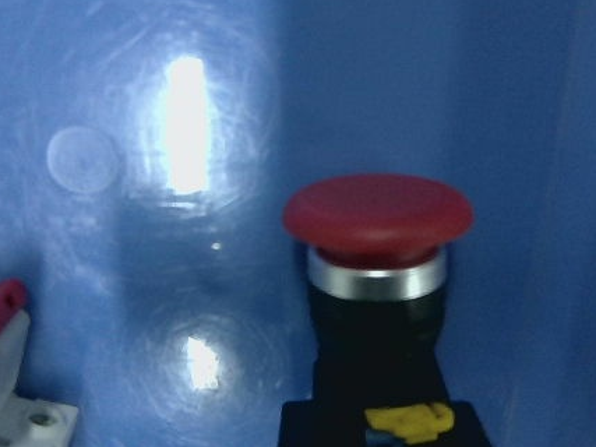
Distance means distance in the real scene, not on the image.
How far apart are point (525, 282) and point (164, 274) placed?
0.298 feet

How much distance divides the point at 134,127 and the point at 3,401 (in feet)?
0.246

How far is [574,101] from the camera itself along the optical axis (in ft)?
0.484

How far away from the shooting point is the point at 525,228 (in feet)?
0.518

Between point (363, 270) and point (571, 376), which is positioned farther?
point (571, 376)

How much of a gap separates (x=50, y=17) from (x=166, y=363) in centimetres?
8.8

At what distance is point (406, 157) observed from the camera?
153 millimetres

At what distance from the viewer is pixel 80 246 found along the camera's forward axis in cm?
15.9

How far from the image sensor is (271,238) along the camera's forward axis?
15.9cm

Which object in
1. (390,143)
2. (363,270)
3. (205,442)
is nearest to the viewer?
(363,270)

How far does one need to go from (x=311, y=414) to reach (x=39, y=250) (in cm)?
7.6

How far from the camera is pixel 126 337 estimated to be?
0.167m

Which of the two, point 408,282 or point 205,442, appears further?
point 205,442

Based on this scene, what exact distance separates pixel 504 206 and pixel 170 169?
0.265 feet

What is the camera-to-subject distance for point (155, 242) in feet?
0.522

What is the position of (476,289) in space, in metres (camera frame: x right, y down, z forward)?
(0.046, 0.017, 0.163)

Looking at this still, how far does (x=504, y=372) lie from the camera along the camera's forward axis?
17.1 cm

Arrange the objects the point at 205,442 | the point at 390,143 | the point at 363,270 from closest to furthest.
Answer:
the point at 363,270 < the point at 390,143 < the point at 205,442

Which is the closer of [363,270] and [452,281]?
[363,270]

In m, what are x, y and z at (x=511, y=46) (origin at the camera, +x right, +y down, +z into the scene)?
(0.049, -0.040, 0.144)

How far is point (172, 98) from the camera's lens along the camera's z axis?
0.148 m

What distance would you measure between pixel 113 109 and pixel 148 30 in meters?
0.020

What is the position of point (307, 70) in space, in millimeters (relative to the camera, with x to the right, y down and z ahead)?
(2, -35, 146)
